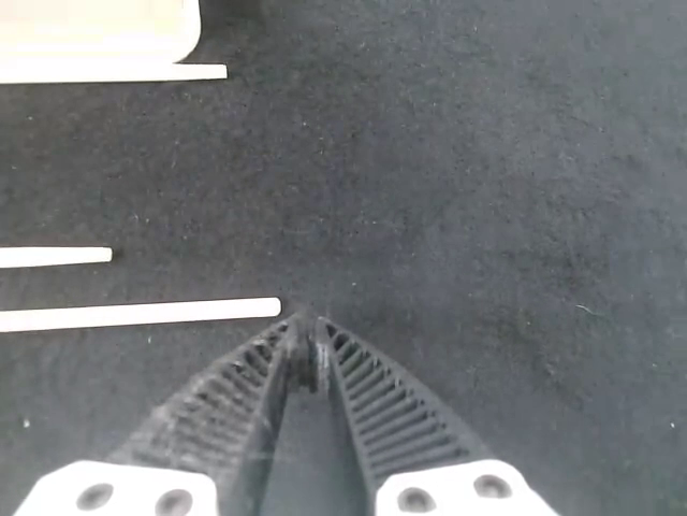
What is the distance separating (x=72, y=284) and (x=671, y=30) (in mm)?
253

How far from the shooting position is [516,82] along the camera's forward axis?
0.189 metres

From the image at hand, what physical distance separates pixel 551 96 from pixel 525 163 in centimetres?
3.1

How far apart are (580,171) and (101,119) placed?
0.568 feet

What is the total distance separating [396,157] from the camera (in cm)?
17.5

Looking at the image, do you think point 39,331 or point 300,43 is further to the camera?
point 300,43

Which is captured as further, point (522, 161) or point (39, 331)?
point (522, 161)

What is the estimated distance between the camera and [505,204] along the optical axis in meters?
0.178

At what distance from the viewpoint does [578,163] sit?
185 mm

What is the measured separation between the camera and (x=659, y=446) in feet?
0.532

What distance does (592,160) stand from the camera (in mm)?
186

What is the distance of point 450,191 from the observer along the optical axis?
0.575ft

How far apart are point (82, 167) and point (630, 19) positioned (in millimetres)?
223

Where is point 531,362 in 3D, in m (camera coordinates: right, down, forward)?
(0.066, 0.038, 0.166)

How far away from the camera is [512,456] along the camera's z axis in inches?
6.20

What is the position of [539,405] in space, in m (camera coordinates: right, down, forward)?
(0.067, 0.051, 0.162)

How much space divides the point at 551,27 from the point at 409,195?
96 millimetres

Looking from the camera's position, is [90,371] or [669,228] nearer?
[90,371]

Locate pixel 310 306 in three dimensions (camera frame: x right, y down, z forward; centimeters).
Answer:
(-0.9, 1.8, 15.9)

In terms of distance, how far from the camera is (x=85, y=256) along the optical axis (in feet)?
0.505

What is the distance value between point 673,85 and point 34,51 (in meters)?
0.242
